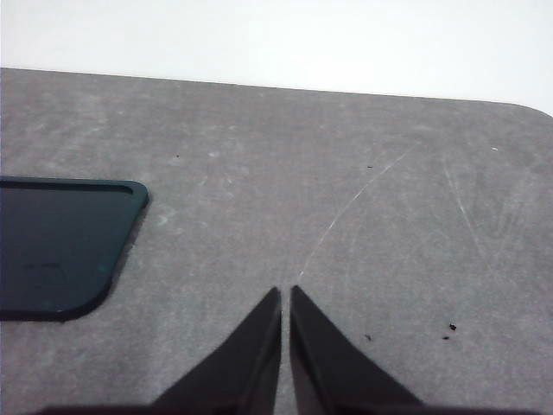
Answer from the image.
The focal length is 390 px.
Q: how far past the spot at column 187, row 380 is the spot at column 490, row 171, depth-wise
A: 42.6 cm
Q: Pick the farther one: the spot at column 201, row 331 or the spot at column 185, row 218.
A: the spot at column 185, row 218
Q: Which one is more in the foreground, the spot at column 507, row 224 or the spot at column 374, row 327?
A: the spot at column 374, row 327
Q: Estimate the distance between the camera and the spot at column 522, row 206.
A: 43.3 cm
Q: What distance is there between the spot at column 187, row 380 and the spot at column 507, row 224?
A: 40.7 cm
